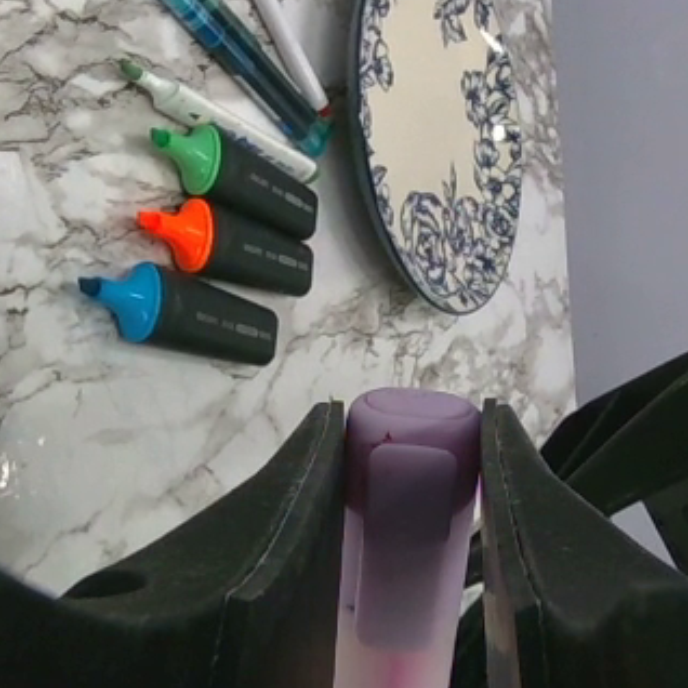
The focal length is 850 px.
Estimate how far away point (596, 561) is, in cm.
8.0
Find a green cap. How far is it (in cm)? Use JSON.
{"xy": [195, 150], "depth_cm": 29.8}
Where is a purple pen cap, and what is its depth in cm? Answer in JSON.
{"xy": [412, 438], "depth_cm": 13.5}
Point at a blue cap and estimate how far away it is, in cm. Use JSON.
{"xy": [133, 297], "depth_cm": 27.0}
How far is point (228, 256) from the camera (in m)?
0.31
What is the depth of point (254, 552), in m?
0.08
